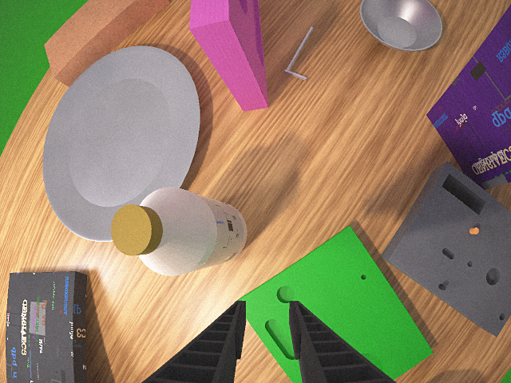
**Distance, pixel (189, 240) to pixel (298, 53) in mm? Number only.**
247

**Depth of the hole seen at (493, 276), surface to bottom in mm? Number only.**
9

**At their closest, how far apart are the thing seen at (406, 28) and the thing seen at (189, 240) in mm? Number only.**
233

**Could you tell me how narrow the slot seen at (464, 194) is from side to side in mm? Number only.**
15

